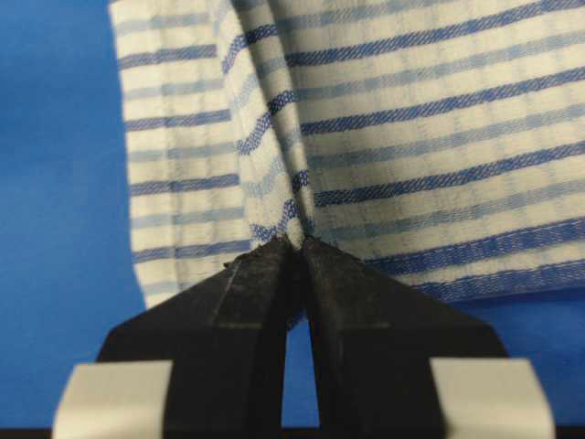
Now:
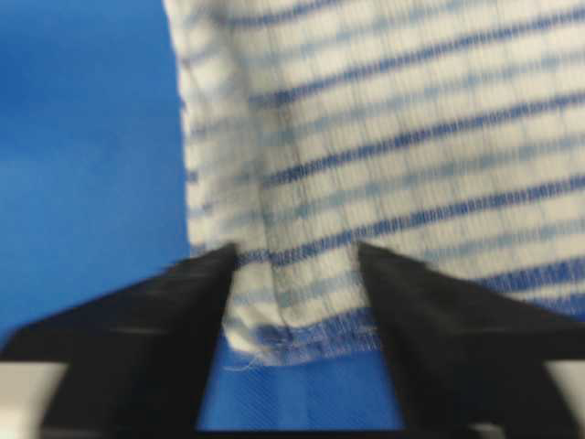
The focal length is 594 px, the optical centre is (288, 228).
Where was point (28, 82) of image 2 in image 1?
out of view
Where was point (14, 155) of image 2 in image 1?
out of view
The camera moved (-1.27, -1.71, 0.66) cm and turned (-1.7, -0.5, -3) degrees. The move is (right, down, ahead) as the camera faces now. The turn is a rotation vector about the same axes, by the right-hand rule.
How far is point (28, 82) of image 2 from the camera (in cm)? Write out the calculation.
Match in image 1: out of view, so can't triangulate
Depth by eye ~ 24.0 cm
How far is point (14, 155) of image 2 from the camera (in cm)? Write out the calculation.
Match in image 1: out of view, so can't triangulate
Depth by eye ~ 23.9 cm
